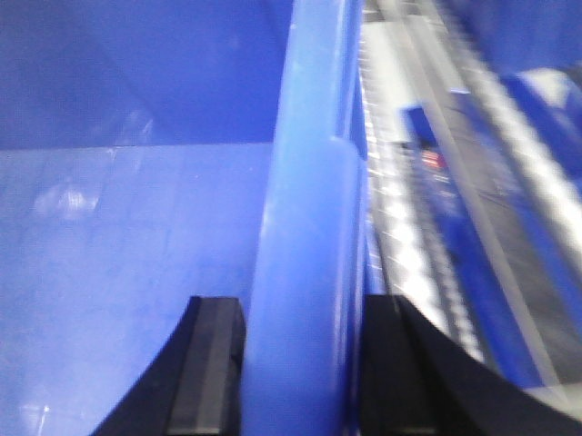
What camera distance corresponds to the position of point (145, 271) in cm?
28.2

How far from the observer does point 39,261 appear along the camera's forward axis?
0.996ft

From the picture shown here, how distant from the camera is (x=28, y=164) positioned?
32.9 centimetres

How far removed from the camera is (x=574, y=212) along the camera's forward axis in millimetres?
439

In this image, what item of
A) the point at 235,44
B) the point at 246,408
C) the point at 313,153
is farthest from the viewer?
the point at 235,44

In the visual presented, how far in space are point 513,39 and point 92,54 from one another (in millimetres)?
528

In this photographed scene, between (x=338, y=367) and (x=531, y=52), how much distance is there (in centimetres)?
63.3

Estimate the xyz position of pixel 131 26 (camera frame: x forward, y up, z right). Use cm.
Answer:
(25.6, 10.1, -8.9)

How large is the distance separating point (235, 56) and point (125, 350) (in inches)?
7.44

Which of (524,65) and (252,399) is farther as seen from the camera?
(524,65)

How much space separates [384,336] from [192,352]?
3.9cm

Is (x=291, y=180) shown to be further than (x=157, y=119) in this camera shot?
No

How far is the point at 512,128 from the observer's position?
54.8 cm

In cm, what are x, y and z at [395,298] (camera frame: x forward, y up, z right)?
(10.8, -2.3, 2.5)

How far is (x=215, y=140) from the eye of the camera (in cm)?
28.2

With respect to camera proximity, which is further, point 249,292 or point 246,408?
point 249,292

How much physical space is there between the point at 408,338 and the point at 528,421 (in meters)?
0.03

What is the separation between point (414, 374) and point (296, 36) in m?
0.08

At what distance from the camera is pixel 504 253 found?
15.29 inches

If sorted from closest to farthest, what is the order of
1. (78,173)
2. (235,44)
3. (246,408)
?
(246,408) < (235,44) < (78,173)

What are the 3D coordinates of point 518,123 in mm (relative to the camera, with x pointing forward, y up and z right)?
(556, 100, 282)

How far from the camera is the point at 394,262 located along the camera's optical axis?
1.368ft

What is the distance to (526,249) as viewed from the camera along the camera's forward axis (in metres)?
0.39
